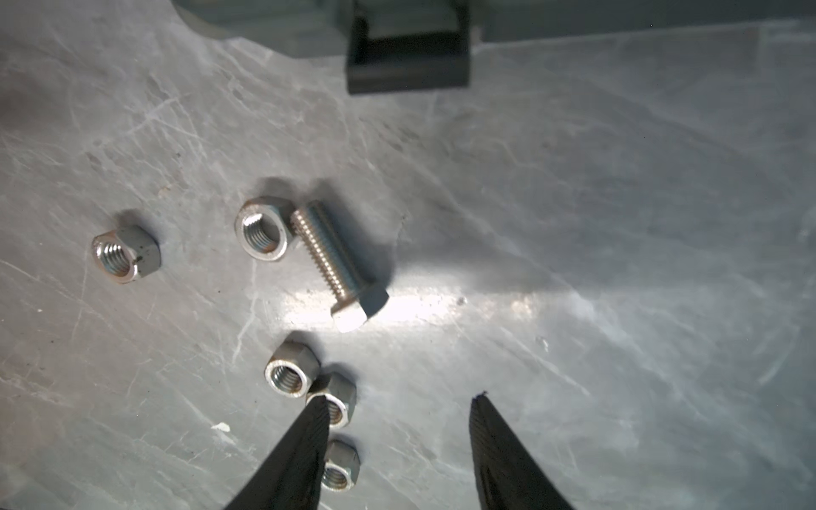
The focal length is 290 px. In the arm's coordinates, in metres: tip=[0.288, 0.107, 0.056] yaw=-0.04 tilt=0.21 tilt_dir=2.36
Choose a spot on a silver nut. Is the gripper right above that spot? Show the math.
Silver nut: pixel (264, 227)
Going straight down, the gripper lands at: (416, 330)
Offset right in the image ≈ -0.068 m
Offset up in the image ≈ 0.046 m
Image right, in the arm's axes = (cos(yaw), sin(yaw)) = (cos(-0.04), sin(-0.04)) = (0.999, -0.040)
Image up, in the arm's axes = (-sin(yaw), cos(yaw)) = (0.040, 0.999)
Move = offset right × image right + offset up × image up = -0.068 × (0.999, -0.040) + 0.046 × (0.040, 0.999) = (-0.066, 0.049) m
Target = tip + move = (0.288, 0.107) + (-0.066, 0.049) = (0.222, 0.156) m
Distance to move = √((-0.066)² + 0.049²) = 0.082 m
Lined up (within 0.02 m)? 0.082 ≥ 0.02, so no
